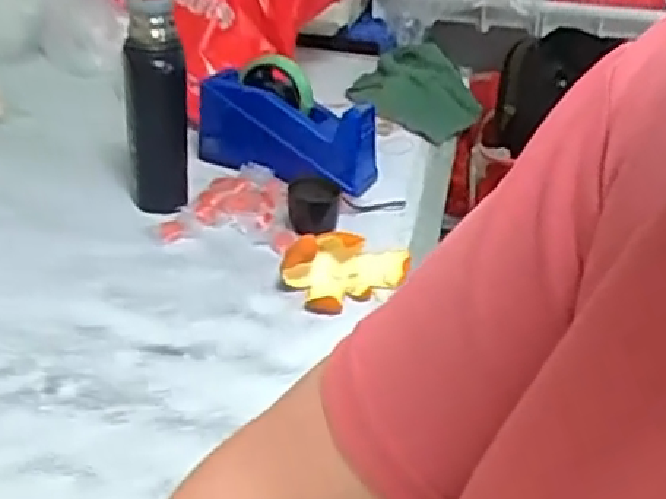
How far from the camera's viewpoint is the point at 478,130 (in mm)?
1103

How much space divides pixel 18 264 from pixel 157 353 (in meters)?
0.185

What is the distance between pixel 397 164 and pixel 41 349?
1.585 feet

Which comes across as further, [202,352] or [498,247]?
[202,352]

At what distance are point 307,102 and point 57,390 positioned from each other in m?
0.428

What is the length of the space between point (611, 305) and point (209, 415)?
420mm

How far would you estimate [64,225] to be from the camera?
31.57 inches

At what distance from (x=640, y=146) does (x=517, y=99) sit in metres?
0.930

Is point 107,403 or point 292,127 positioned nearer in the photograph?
point 107,403

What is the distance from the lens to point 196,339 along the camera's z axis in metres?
0.653

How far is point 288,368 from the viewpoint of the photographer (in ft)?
2.078

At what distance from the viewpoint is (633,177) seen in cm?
20.8

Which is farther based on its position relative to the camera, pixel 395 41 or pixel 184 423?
pixel 395 41

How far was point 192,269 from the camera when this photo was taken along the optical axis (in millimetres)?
733

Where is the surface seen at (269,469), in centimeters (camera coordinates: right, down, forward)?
(-2.3, 7.8, 28.8)

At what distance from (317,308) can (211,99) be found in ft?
1.031

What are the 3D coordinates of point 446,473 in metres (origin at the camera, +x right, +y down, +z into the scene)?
(0.035, 0.070, 0.253)

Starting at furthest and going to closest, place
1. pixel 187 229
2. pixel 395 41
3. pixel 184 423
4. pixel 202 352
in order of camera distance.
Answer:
pixel 395 41, pixel 187 229, pixel 202 352, pixel 184 423

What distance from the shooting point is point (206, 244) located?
2.546ft

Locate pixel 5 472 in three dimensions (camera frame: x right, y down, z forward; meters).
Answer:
(-0.211, 0.143, 0.522)

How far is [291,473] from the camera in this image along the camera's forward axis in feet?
0.935

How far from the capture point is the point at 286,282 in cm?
71.1

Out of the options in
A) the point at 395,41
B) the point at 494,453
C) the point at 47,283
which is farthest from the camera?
the point at 395,41
